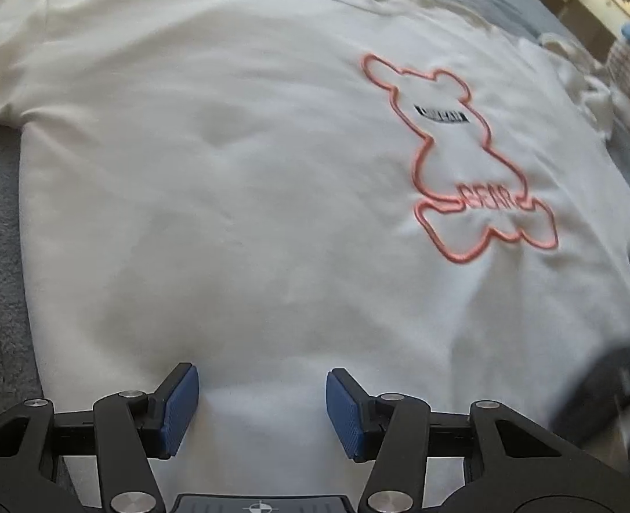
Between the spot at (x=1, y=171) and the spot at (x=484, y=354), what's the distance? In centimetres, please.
25.6 cm
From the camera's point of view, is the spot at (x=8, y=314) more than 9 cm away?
yes
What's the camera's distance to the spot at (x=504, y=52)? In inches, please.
17.7 in
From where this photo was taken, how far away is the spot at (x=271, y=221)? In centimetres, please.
20.1 cm
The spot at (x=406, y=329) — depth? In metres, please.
0.199 m
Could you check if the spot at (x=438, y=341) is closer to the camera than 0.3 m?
yes
